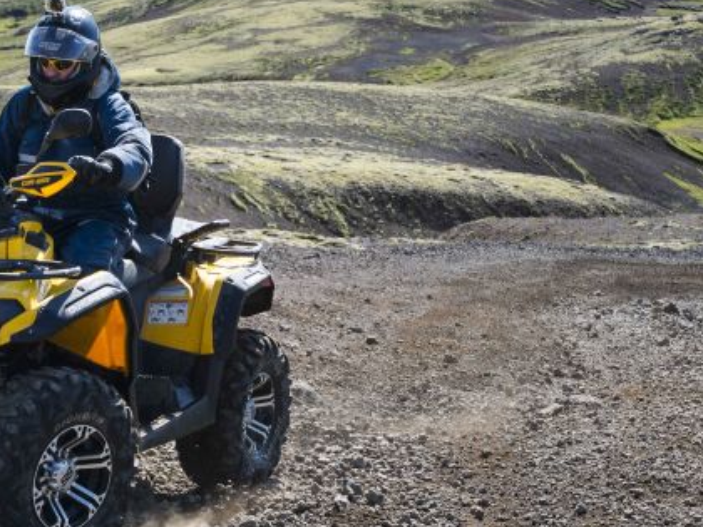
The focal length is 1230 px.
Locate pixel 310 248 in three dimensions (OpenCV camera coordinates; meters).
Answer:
(-0.91, -0.33, 27.10)

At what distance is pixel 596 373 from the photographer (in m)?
16.3

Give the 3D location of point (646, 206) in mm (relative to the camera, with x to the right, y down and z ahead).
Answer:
(11652, -2246, 49098)

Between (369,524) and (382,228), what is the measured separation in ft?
88.7

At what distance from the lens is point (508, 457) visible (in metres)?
11.9

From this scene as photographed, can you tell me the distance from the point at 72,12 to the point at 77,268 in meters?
2.58

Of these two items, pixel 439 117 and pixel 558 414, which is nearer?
pixel 558 414

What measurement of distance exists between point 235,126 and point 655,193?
19261mm

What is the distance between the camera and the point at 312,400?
45.0 ft

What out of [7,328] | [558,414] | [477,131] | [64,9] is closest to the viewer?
[7,328]

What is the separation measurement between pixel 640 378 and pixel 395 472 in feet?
18.8

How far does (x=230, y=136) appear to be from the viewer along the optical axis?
4933 cm

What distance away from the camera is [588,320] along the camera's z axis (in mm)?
20681

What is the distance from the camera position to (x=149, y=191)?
9874mm

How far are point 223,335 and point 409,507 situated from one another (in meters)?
2.13

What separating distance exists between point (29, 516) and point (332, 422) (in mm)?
5617

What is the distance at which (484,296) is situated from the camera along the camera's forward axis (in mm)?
22724

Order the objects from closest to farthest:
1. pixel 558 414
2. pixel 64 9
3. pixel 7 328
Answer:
pixel 7 328 < pixel 64 9 < pixel 558 414

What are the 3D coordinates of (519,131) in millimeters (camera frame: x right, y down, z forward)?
(8013, -6314, 59160)

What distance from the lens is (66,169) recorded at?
8555 millimetres

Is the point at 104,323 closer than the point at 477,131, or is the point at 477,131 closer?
the point at 104,323

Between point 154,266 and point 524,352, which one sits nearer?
point 154,266

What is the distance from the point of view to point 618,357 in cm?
1743
